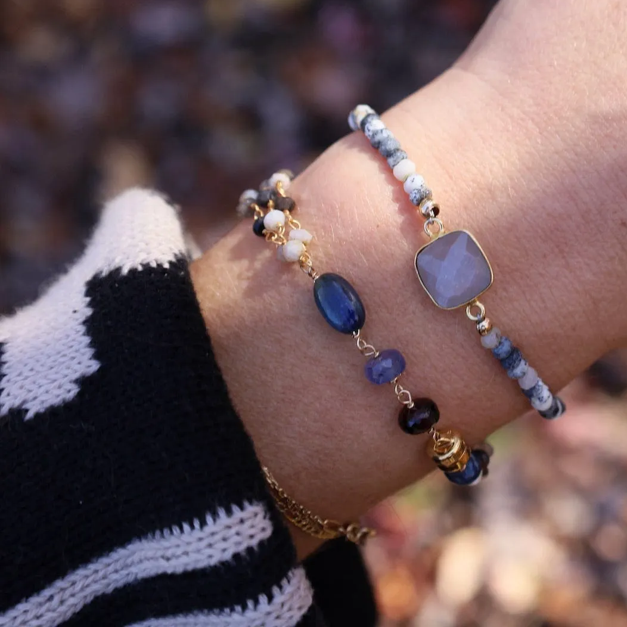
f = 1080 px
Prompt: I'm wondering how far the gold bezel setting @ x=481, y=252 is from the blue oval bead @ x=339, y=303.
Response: 23 mm

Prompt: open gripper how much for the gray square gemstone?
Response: 11 mm

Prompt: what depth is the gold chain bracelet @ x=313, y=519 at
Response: 176 mm

